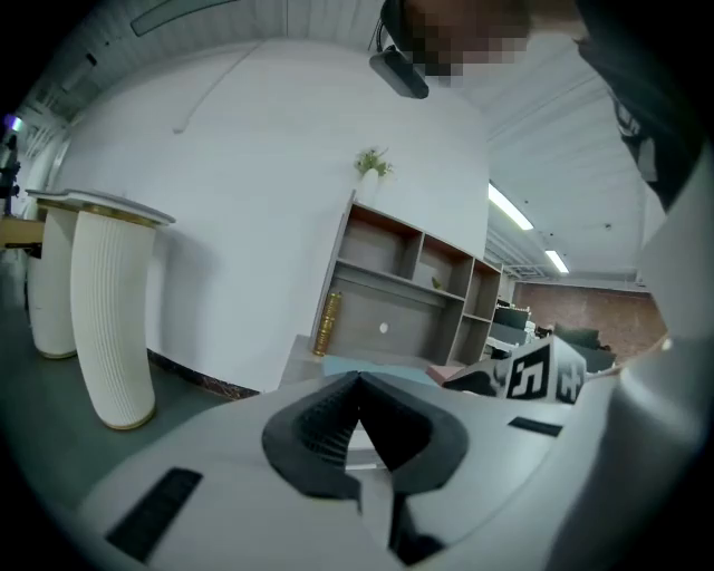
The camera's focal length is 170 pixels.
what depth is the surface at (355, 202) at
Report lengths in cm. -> 55.7
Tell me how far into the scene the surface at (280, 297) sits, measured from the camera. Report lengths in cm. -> 66.4
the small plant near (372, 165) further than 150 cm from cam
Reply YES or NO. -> NO
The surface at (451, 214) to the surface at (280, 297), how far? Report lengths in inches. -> 37.7
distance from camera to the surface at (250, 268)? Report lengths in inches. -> 24.8
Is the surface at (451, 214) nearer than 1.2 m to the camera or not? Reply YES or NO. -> YES
